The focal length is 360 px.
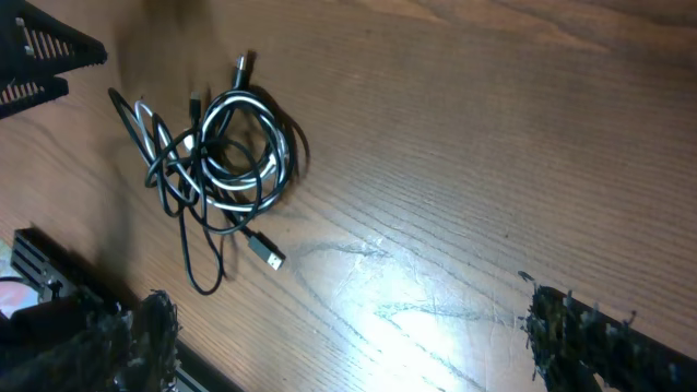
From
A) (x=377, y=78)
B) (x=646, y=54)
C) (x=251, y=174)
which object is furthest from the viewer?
(x=251, y=174)

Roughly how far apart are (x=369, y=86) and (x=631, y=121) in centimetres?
17.4

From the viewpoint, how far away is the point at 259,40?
0.33m

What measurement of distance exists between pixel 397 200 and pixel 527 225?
93mm

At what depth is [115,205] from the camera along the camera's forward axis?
435mm

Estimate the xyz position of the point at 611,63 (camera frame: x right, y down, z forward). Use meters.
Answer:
(0.161, -0.081, 0.215)

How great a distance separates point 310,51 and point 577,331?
0.29 metres

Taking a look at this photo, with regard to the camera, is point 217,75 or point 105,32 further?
point 105,32

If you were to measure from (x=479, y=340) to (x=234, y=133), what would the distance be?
27.9 centimetres

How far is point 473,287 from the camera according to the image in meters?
0.26

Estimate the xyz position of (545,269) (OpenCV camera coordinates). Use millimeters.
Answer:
(132, 49, 237)

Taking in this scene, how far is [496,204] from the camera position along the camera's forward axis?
0.25 meters

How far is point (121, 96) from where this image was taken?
41.6cm

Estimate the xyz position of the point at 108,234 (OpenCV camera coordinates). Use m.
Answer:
(-0.305, 0.049, 0.445)

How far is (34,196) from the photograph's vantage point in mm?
519

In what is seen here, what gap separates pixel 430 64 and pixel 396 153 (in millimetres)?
70

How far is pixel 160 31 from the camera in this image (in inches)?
15.06

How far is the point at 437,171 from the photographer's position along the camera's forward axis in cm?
26.4

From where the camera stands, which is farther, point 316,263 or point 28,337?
point 28,337

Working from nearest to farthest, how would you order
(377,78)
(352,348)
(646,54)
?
(646,54) < (377,78) < (352,348)

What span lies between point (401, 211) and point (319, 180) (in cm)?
7.7

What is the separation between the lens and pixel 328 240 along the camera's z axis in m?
0.31
